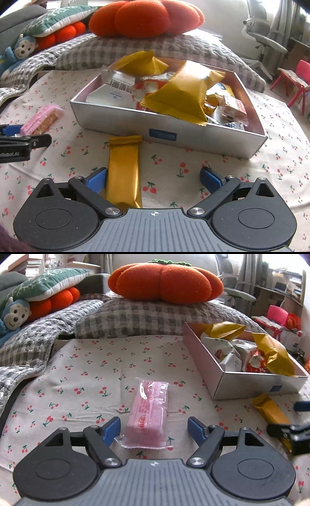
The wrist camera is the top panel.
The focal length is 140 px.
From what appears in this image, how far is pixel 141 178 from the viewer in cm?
14.7

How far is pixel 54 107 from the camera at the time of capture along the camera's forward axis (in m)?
0.202

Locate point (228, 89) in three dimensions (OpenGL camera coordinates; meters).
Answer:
(0.139, 0.084, -0.243)

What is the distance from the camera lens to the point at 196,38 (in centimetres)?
37.0

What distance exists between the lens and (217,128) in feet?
0.463

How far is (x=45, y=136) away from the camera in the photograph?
15.8 centimetres

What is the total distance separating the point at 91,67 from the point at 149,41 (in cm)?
17.4

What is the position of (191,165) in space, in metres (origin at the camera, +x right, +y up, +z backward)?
(0.041, -0.036, -0.158)

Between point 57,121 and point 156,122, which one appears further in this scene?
point 57,121

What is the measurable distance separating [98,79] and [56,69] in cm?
29.1

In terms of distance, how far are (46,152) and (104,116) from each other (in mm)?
108

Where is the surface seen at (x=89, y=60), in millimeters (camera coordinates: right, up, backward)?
(-183, 202, -334)

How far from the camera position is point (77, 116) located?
0.585ft

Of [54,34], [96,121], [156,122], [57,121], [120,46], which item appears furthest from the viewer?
[54,34]

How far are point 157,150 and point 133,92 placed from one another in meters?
0.084

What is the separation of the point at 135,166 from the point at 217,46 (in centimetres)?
38.4

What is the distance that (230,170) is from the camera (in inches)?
6.06

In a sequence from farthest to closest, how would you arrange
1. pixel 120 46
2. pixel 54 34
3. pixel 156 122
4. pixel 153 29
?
pixel 54 34, pixel 120 46, pixel 153 29, pixel 156 122

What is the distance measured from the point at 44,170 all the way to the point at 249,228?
21.4cm

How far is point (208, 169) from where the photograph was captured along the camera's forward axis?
0.382 ft

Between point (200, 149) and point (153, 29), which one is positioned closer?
point (200, 149)

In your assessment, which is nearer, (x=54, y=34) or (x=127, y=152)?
(x=127, y=152)

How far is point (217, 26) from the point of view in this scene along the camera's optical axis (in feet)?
4.798
